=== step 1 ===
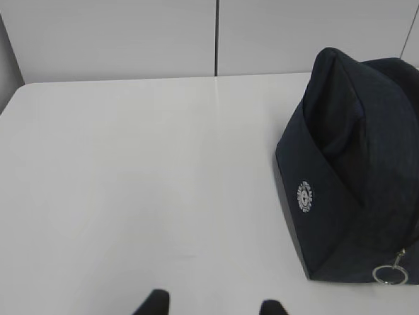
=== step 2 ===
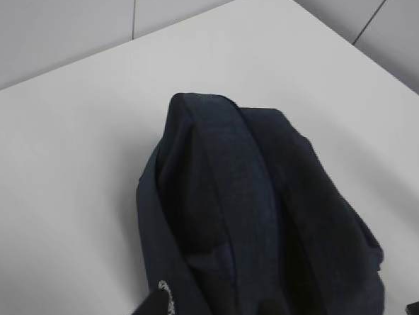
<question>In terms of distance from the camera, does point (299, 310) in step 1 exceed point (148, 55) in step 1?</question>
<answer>no</answer>
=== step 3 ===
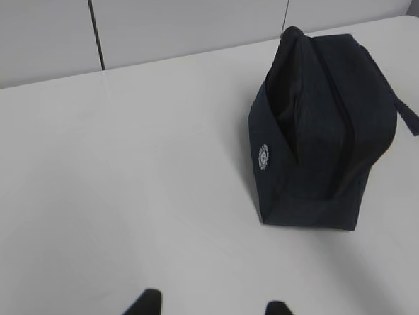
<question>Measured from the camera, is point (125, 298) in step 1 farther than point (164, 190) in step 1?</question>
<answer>no</answer>
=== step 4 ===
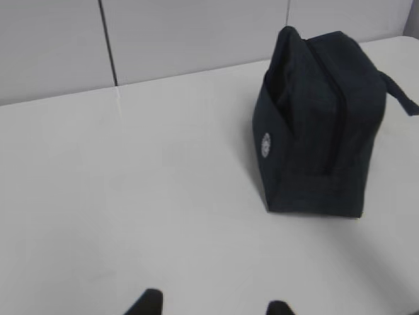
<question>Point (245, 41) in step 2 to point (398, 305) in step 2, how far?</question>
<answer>The 3D distance between point (245, 41) in step 2 and point (398, 305) in step 2 comes to 44 cm.</answer>
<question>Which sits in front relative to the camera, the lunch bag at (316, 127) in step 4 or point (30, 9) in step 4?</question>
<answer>Of point (30, 9) in step 4 and the lunch bag at (316, 127) in step 4, the one nearer the lens is the lunch bag at (316, 127) in step 4.</answer>
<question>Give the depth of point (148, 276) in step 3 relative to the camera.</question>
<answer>The estimated depth of point (148, 276) in step 3 from the camera is 39 cm.</answer>
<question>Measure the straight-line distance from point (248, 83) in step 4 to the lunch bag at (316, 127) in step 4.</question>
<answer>Point (248, 83) in step 4 and the lunch bag at (316, 127) in step 4 are 29 cm apart.</answer>
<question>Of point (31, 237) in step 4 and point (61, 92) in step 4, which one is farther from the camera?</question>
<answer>Ranking point (61, 92) in step 4 and point (31, 237) in step 4 by depth, the farther comes out as point (61, 92) in step 4.</answer>
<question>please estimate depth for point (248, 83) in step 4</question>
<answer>Point (248, 83) in step 4 appears at a camera distance of 61 cm.</answer>
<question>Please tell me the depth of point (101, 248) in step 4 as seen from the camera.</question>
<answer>From the lens, point (101, 248) in step 4 is about 38 cm away.</answer>
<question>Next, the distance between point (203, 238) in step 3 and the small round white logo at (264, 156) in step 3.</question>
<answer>Taking depth into account, point (203, 238) in step 3 and the small round white logo at (264, 156) in step 3 are 12 cm apart.</answer>
